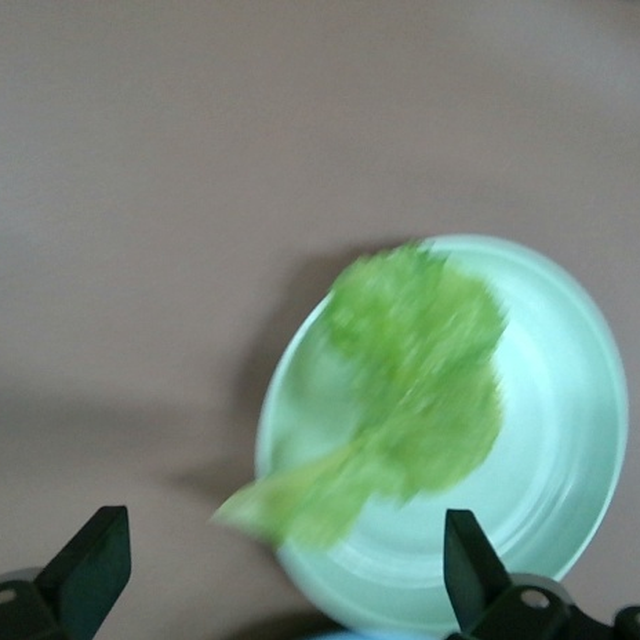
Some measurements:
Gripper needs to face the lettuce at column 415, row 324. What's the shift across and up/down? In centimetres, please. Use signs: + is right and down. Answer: [5.4, -6.0]
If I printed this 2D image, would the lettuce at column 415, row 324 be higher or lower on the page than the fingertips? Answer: higher
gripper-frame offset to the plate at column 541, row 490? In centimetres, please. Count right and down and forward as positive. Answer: [13.5, 3.6, 13.3]
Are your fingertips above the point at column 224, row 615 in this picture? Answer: yes
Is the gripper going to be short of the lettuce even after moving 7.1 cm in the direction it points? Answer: yes
